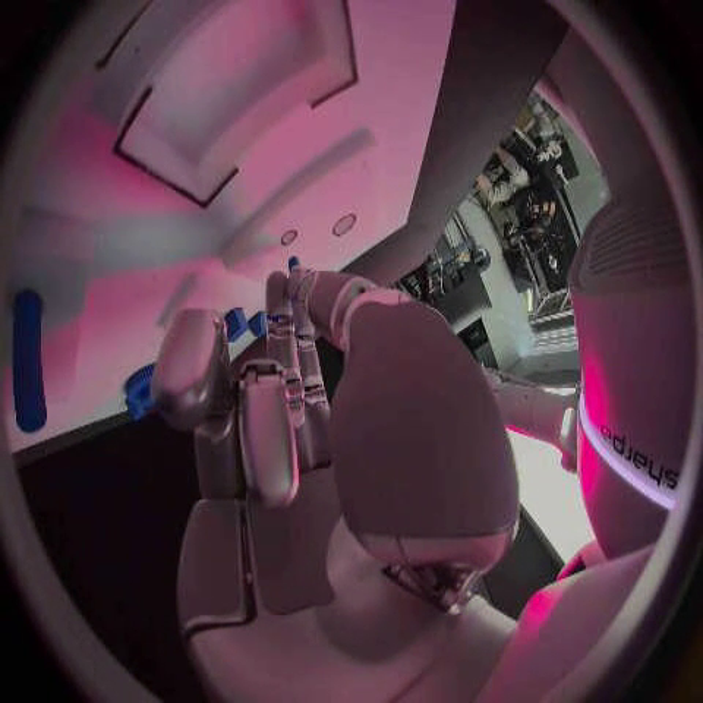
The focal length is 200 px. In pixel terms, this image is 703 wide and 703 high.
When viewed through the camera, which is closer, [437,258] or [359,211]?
[359,211]

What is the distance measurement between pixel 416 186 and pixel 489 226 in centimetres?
299.7

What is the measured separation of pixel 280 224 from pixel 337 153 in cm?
4.8

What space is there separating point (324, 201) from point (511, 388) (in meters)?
0.519

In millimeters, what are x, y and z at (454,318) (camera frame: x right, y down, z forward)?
(842, -202, 1384)

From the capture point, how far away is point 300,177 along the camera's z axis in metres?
0.088

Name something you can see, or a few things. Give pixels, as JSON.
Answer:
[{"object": "long blue peg", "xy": [27, 359]}]

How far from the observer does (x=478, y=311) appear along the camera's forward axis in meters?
1.311

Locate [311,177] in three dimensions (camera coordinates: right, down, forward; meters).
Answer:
(-0.019, -0.075, 0.091)

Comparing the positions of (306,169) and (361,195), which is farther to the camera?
(361,195)

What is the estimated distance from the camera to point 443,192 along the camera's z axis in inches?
8.13

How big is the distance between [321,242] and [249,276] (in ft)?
0.207

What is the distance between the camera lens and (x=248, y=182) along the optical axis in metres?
0.073

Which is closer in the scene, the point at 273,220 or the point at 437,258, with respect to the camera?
the point at 273,220

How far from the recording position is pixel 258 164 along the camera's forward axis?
0.221ft

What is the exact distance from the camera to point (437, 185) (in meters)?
0.183

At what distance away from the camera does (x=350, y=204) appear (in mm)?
133

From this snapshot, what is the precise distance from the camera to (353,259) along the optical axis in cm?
24.9
